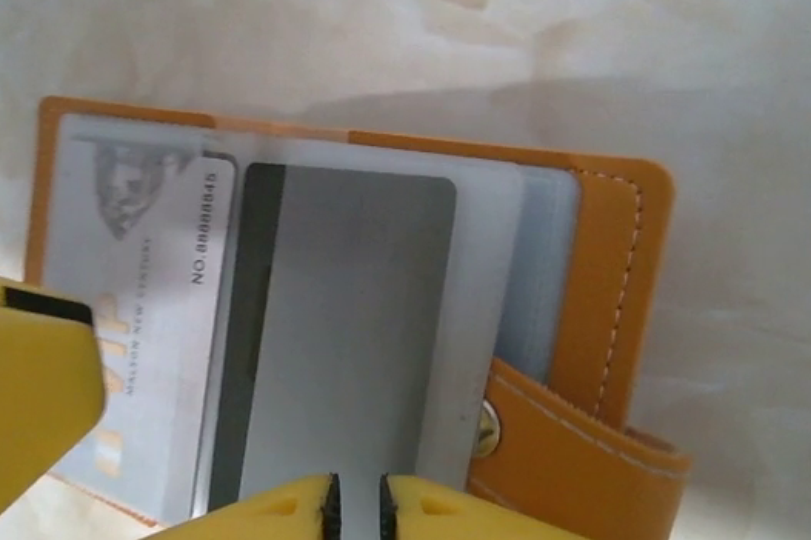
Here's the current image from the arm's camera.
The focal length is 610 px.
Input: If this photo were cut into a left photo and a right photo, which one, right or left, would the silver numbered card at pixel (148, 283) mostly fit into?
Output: left
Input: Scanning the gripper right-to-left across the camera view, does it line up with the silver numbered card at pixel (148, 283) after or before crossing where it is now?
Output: after
